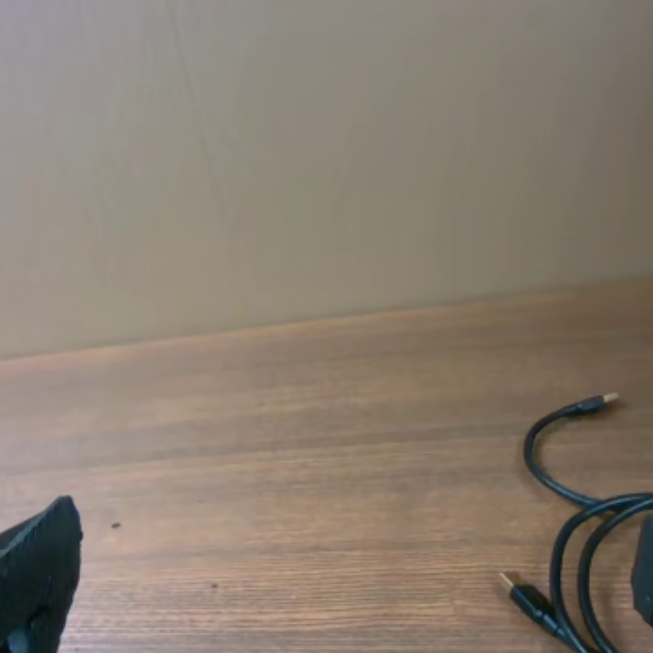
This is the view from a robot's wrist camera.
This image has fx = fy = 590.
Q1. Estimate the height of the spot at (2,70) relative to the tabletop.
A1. 30 centimeters

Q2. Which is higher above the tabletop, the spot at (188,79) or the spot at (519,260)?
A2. The spot at (188,79)

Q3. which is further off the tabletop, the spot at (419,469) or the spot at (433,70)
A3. The spot at (433,70)

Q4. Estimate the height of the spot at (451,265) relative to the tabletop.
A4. 4 centimeters

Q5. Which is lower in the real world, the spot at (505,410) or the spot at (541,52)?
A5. The spot at (505,410)

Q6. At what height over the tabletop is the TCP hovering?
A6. 19 centimeters

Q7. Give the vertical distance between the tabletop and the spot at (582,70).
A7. 21 centimeters

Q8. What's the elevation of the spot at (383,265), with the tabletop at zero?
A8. 5 centimeters

